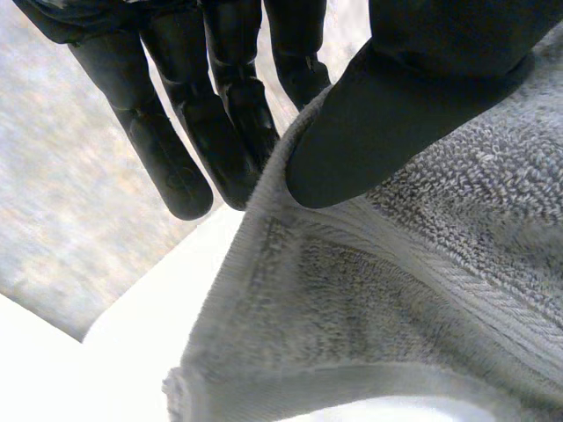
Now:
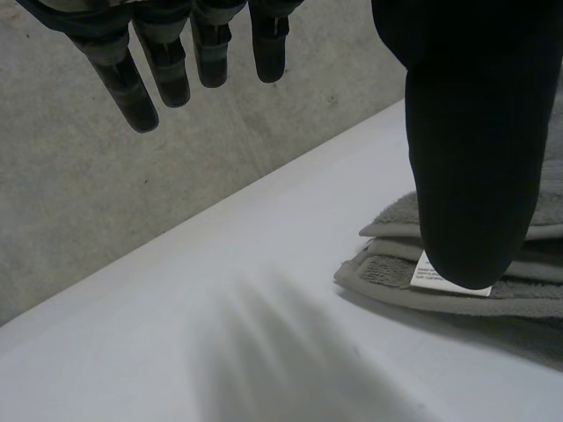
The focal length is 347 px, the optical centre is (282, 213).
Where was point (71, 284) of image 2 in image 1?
[143, 276]
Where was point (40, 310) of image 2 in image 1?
[128, 305]
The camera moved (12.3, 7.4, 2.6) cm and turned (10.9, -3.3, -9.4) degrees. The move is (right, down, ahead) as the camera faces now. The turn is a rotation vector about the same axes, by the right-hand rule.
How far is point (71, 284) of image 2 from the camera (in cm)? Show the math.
Same point in image 1: (143, 276)
Lens distortion: small
Without the rotation = (143, 276) rotated by (-10.9, 3.3, 9.4) degrees = (146, 322)
Parallax in x = 146 - 71 = 75 px
Pixels from centre = 146 - 282 = -136 px
Depth = (focal length * move right - pixels from centre * move ahead) / parallax = (347 * 12.3 - (-136) * 2.6) / 75 = (4268.1 - (-353.6)) / 75 = 4621.7 / 75 = 61.6 cm
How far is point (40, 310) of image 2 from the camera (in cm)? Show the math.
Same point in image 1: (128, 305)
Lens distortion: small
Without the rotation = (128, 305) rotated by (-10.9, 3.3, 9.4) degrees = (124, 350)
Parallax in x = 124 - 40 = 84 px
Pixels from centre = 124 - 282 = -158 px
Depth = (focal length * move right - pixels from centre * move ahead) / parallax = (347 * 12.3 - (-158) * 2.6) / 84 = (4268.1 - (-410.8)) / 84 = 4678.9 / 84 = 55.7 cm
